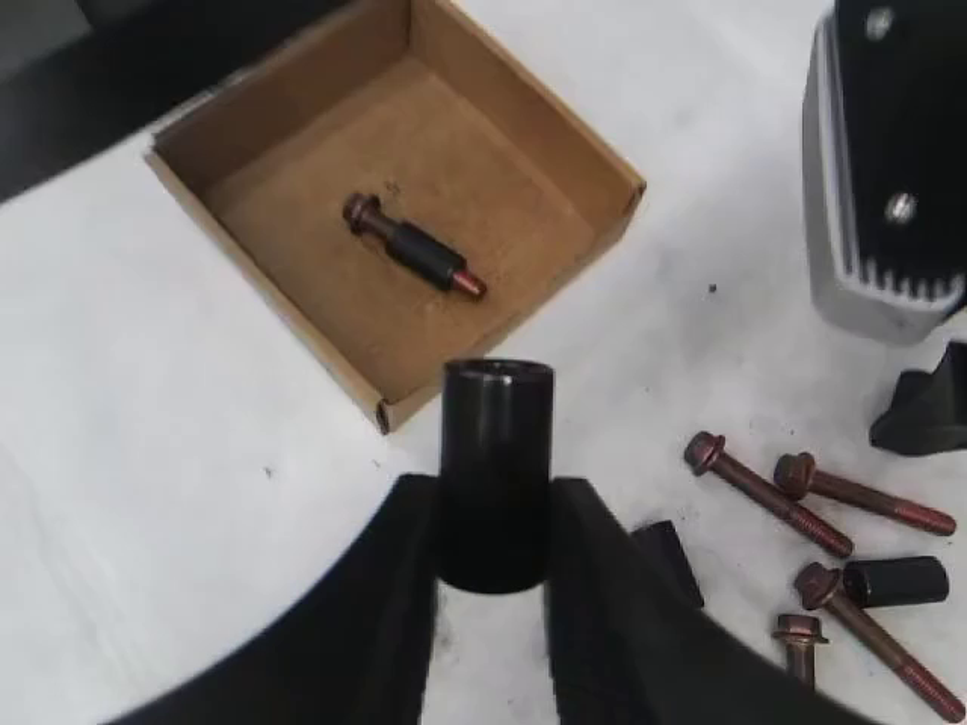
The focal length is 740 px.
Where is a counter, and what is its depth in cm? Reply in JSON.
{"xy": [183, 500], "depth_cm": 30.1}
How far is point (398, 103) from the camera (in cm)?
37.9
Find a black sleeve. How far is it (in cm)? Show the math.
Location: (497, 455)
Edges: (438, 475), (548, 478)
Size in pixels = sqrt((548 - 438)^2 + (478 - 475)^2) = 110 px
Physical size: about 1.7 cm
Depth = focal length * physical size / size in pixels = 740 * 1.7 / 110 = 11.4 cm
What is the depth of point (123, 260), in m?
0.339
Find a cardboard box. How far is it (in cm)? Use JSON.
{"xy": [529, 114], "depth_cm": 35.0}
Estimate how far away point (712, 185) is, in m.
0.373
